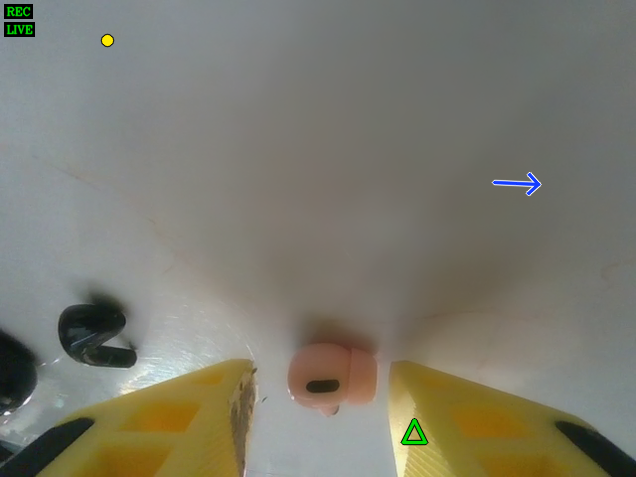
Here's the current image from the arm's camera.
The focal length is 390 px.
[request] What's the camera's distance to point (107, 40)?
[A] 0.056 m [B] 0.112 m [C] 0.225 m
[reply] [A] 0.056 m
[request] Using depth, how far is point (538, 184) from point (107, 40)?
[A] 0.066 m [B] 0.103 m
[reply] [A] 0.066 m
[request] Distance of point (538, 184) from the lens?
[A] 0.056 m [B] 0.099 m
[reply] [A] 0.056 m
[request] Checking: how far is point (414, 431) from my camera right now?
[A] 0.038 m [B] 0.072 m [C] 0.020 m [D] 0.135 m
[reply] [B] 0.072 m
